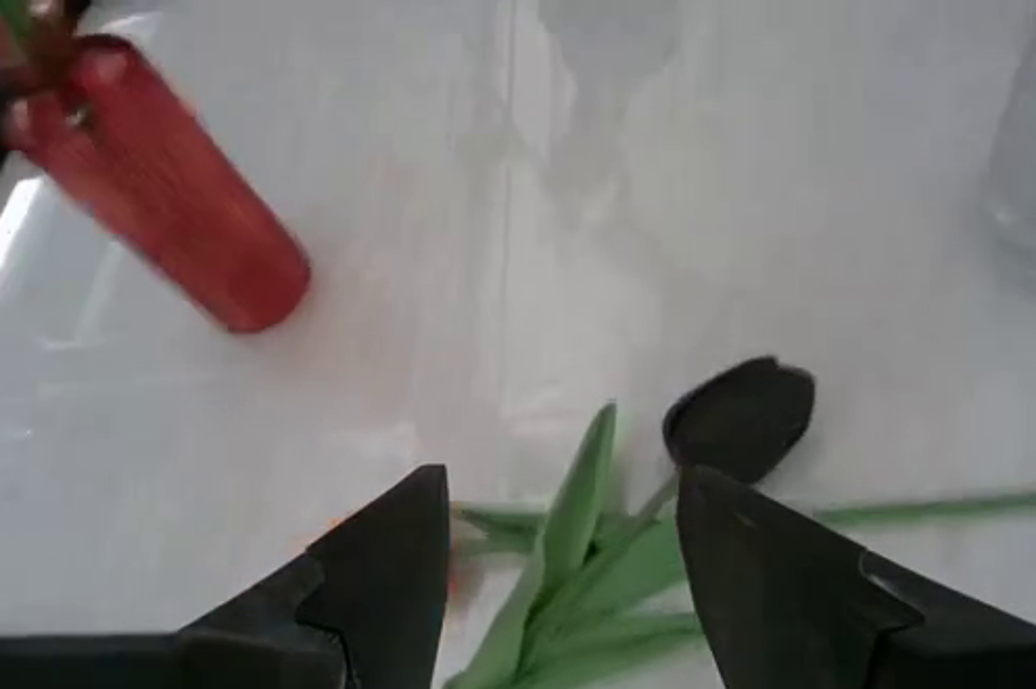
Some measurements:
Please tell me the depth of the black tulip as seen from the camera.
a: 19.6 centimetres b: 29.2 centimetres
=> a
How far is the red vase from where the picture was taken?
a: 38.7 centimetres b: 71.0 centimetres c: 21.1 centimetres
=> c
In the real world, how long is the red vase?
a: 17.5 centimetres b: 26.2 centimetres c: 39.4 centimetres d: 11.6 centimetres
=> d
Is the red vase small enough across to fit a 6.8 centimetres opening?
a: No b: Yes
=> b
